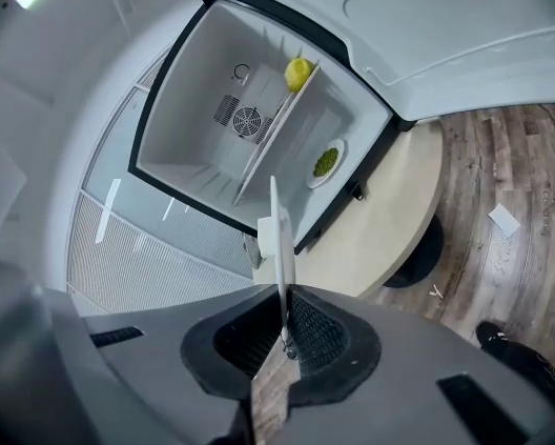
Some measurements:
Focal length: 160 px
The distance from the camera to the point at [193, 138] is 16.7 in.
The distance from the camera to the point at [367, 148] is 11.0 in.
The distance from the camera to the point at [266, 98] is 15.2 in.
